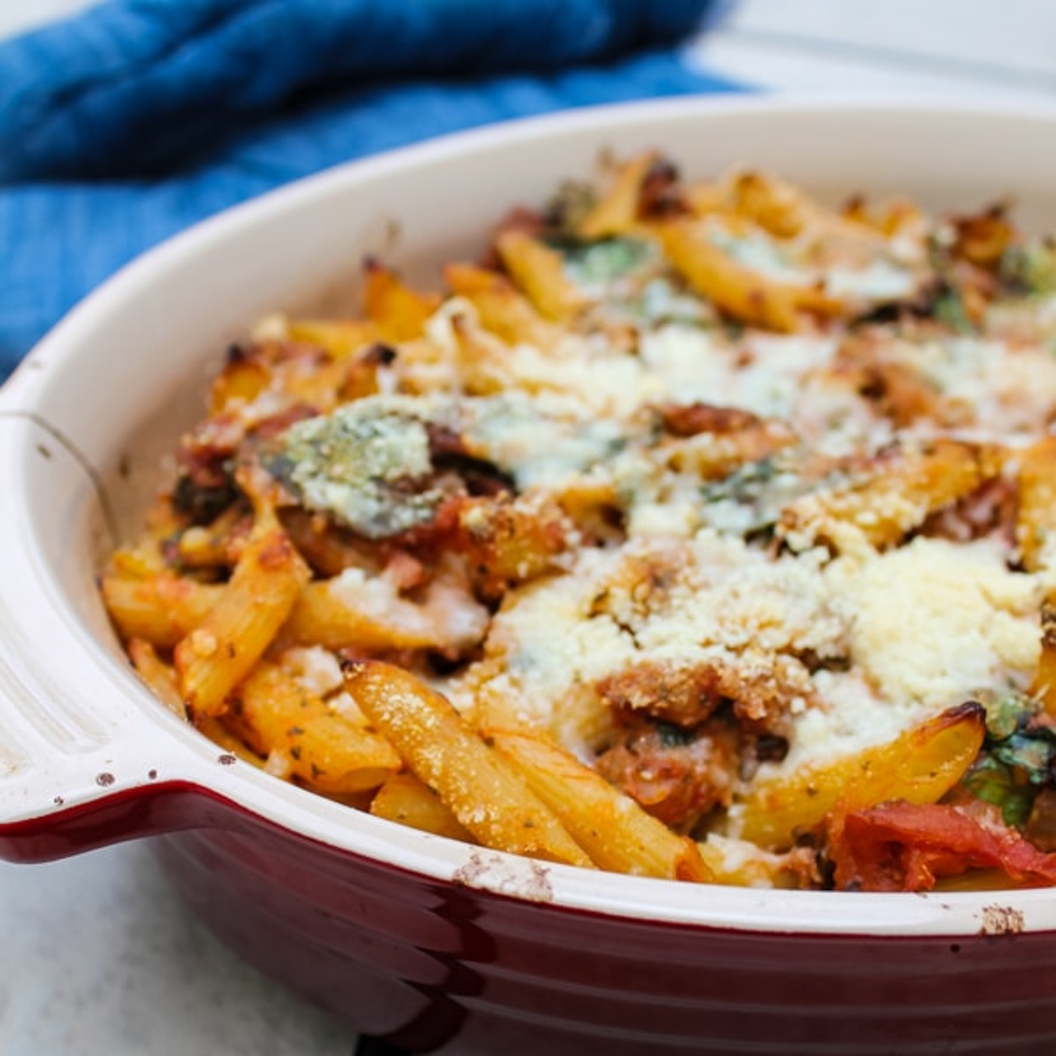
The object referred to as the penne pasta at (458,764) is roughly 0.05 m long.
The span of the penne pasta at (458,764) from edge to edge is 0.01 m.
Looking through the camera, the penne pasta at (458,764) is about 0.32 m away.
